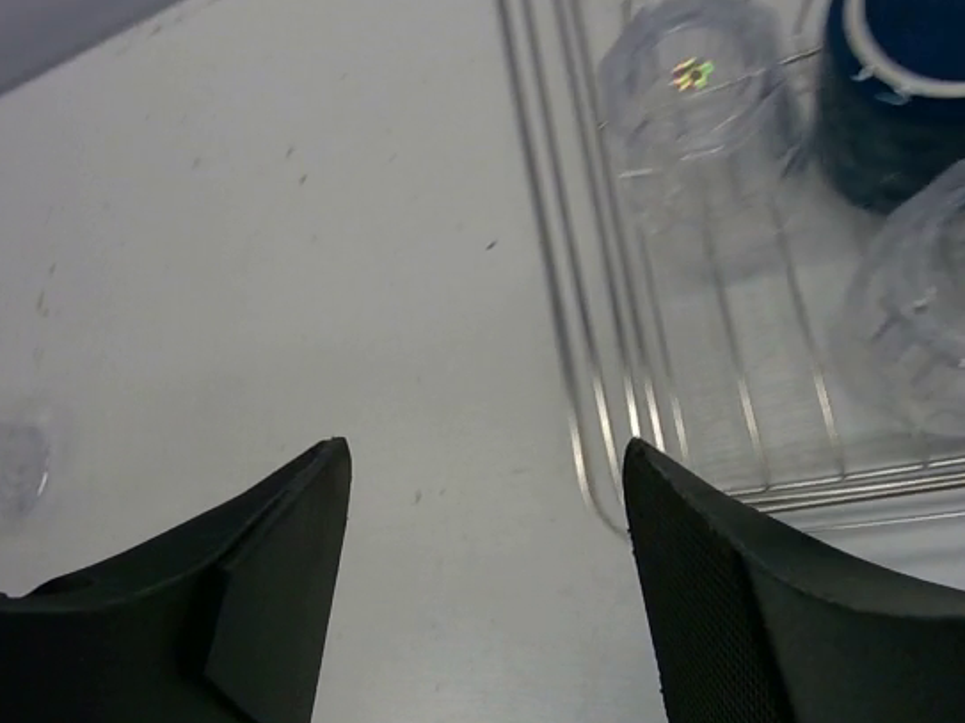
How far should the hand move laterally to line up with the rack at pixel (701, 361)? Measure in cm.
Answer: right 10.3
Given the gripper's current pointing direction, how far ahead of the fingertips is the rack at pixel (701, 361)? Measure in cm.
Answer: 13.3
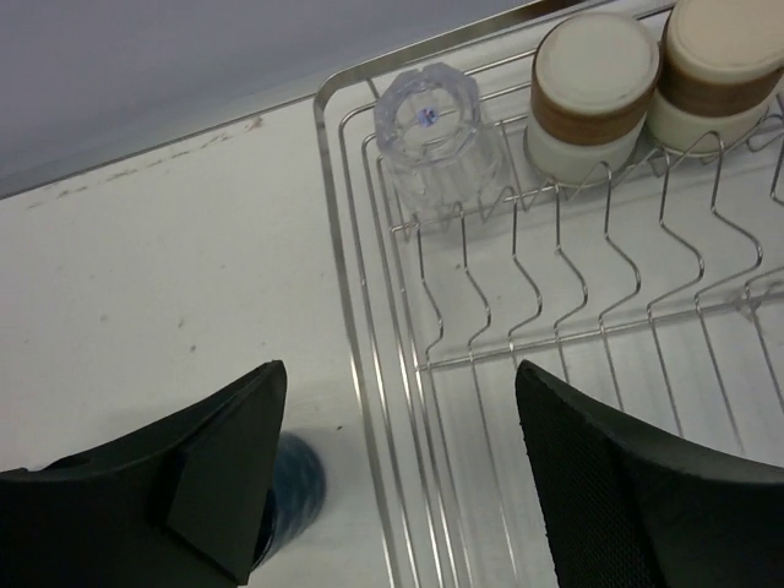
How far should the hand move laterally to line up with the dish rack at pixel (635, 282)? Measure in cm.
Answer: right 16.8
Given the gripper's current pointing direction, how far ahead of the fingertips is the dish rack at pixel (635, 282)? Measure in cm.
Answer: 14.8
